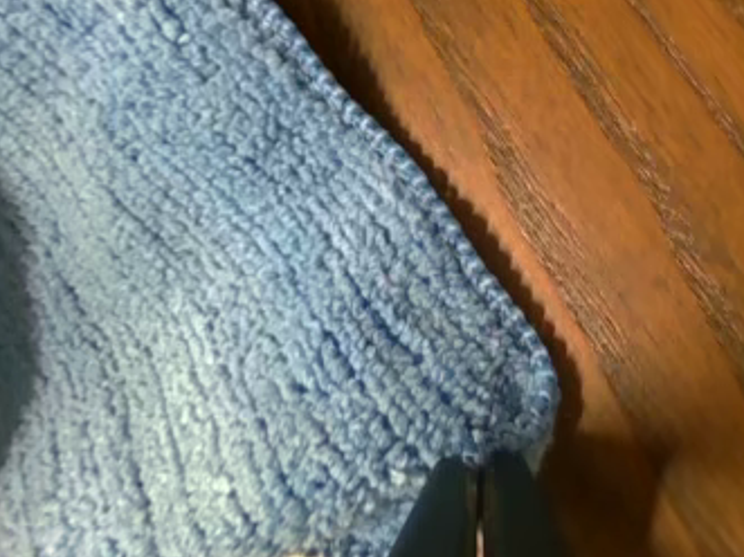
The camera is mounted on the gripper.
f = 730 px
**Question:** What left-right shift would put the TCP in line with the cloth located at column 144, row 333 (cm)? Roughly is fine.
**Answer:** left: 5

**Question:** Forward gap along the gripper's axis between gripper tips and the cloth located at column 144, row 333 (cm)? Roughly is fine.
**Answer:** 3

